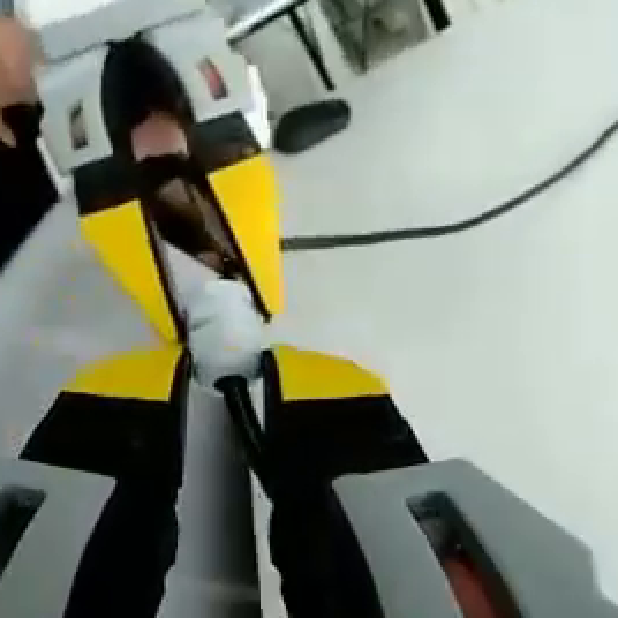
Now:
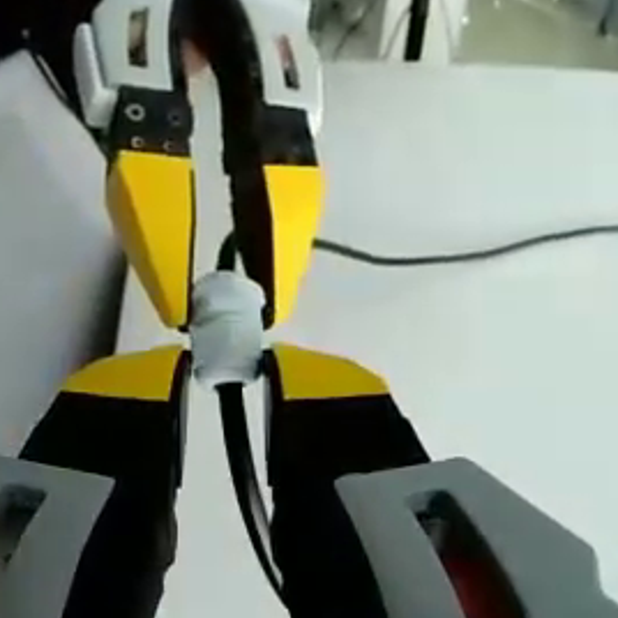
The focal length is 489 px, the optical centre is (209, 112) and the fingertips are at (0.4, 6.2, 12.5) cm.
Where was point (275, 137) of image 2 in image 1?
[211, 147]
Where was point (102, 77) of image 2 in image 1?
[59, 170]
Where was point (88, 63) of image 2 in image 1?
[48, 165]
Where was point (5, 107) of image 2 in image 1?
[70, 246]
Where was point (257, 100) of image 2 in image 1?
[191, 125]
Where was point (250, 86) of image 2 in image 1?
[183, 117]
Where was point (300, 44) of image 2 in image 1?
[224, 60]
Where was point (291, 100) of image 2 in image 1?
[221, 109]
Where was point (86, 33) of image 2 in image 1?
[41, 143]
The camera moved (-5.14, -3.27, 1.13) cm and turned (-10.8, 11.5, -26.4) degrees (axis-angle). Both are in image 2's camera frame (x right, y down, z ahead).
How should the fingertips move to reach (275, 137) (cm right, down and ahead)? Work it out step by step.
In image 1: (211, 147)
Lens distortion: small
With the camera's turn undone = (211, 147) rotated by (10.8, -11.5, 26.4) degrees = (120, 32)
Shift in x = 120 - 275 = -155 px
Pixels from centre = 120 - 209 = -89 px
Depth = (focal length × move right - pixels from centre × move ahead) / shift = (489 × (-5.14) - (-89) × 1.13) / (-155) = (-2513.46 - (-100.57)) / (-155) = -2412.89 / (-155) = 15.6 cm
Right of the camera = (x - centre x) × depth / focal length = (275 - 209) × 15.6 / 489 = 2.1 cm
Down from the camera = (y - centre y) × depth / focal length = (137 - 112) × 15.6 / 489 = 0.8 cm
Offset = (right, down, depth) - fingertips = (2.1, 0.8, 15.6) - (0.4, 6.2, 12.5) = (1.7, -5.4, 3.1) cm
Between the fingers? no
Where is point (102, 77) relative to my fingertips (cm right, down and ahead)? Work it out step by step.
In image 1: (59, 170)
Lens distortion: small
With the camera's turn undone = (59, 170) rotated by (10.8, -11.5, 26.4) degrees = (-45, -22)
Shift in x = -45 - 102 = -147 px
Pixels from centre = -45 - 209 = -254 px
Depth = (focal length × move right - pixels from centre × move ahead) / shift = (489 × (-5.14) - (-254) × 1.13) / (-147) = (-2513.46 - (-287.02)) / (-147) = -2226.44 / (-147) = 15.1 cm
Right of the camera = (x - centre x) × depth / focal length = (102 - 209) × 15.1 / 489 = -3.3 cm
Down from the camera = (y - centre y) × depth / focal length = (77 - 112) × 15.1 / 489 = -1.1 cm
Offset = (right, down, depth) - fingertips = (-3.3, -1.1, 15.1) - (0.4, 6.2, 12.5) = (-3.7, -7.3, 2.6) cm
Between the fingers? no
